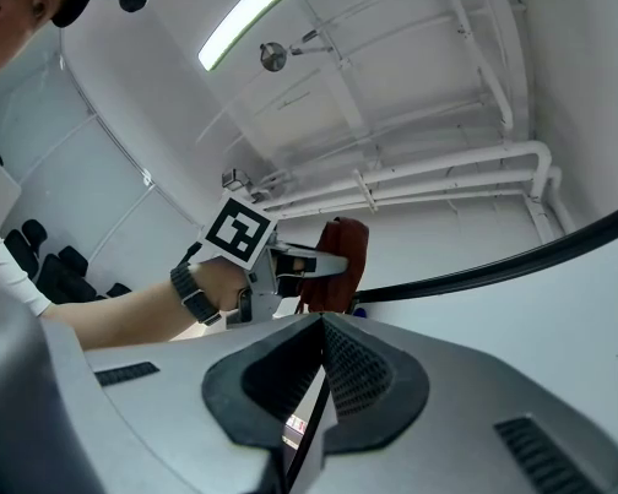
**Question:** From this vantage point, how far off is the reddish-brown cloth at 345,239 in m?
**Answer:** About 0.26 m.

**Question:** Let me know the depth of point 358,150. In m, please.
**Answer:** About 1.89 m.

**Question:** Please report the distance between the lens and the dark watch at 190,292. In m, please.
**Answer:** About 0.20 m.

